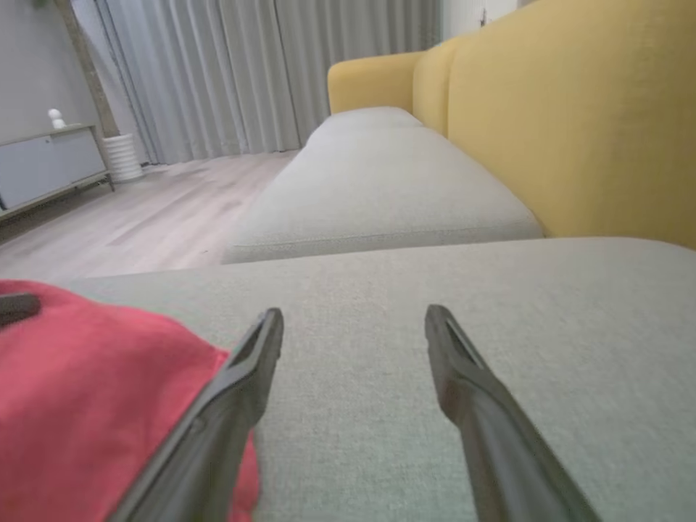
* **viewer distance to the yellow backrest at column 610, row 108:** 469 mm.
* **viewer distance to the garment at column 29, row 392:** 123 mm.
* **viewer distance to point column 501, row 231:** 562 mm.
